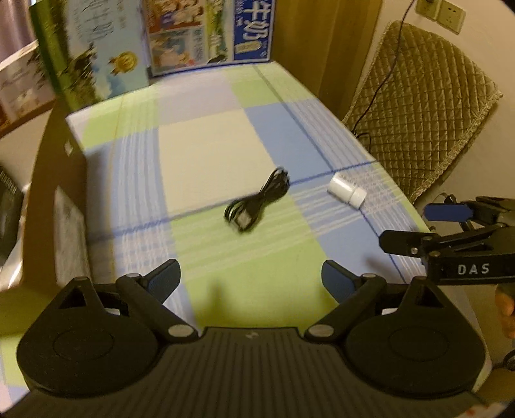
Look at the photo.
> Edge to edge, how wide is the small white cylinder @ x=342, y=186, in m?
about 0.028 m
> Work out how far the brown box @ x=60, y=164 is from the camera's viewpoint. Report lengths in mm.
about 200 mm
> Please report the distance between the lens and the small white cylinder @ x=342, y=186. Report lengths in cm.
about 27.5 cm
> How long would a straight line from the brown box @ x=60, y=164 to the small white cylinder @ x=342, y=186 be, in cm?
about 33.0 cm
